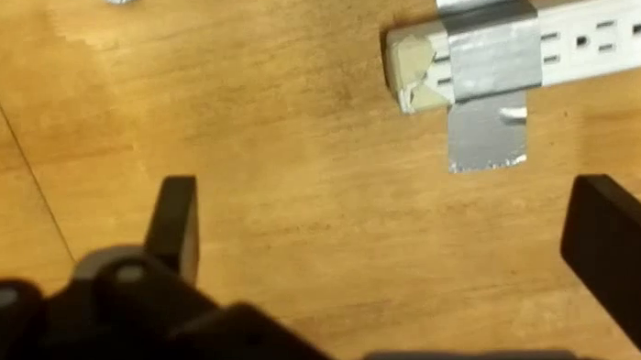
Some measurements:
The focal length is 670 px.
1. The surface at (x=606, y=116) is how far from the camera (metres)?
roughly 0.419 m
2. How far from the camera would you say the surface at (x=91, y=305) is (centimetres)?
roughly 11.1 cm
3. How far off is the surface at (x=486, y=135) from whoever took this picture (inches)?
roughly 16.8 in
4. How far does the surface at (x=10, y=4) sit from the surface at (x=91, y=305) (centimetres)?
roughly 33.7 cm
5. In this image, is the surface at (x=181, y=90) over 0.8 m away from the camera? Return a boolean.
false
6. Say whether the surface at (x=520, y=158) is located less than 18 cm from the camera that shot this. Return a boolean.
false
